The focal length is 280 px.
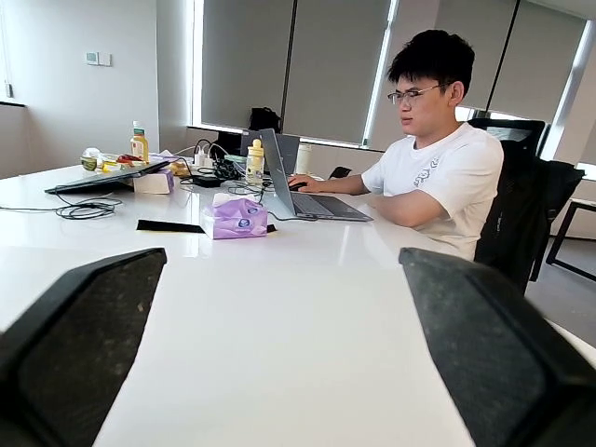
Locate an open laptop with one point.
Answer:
(280, 182)

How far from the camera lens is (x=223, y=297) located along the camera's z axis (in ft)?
1.204

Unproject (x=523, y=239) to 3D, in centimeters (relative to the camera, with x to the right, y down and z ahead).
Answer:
(79.1, 0.1, 95.7)

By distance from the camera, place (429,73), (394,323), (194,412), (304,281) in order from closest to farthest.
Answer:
1. (194,412)
2. (394,323)
3. (304,281)
4. (429,73)

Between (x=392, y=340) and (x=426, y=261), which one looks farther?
(x=392, y=340)

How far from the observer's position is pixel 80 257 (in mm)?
417

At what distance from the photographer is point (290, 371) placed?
0.867ft

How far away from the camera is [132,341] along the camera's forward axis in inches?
3.17

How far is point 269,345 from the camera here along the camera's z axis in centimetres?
29.2

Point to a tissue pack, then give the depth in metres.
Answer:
(239, 220), 0.563 metres

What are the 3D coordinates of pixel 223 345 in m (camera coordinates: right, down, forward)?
(-0.066, 0.106, 0.285)

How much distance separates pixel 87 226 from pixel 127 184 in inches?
13.68

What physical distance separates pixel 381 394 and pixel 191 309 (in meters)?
0.221

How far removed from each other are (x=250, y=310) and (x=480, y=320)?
1.006 feet

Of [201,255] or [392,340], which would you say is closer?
[392,340]

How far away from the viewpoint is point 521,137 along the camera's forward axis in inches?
37.26

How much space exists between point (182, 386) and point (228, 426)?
54mm

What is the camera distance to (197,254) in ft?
1.584

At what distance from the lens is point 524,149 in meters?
0.925
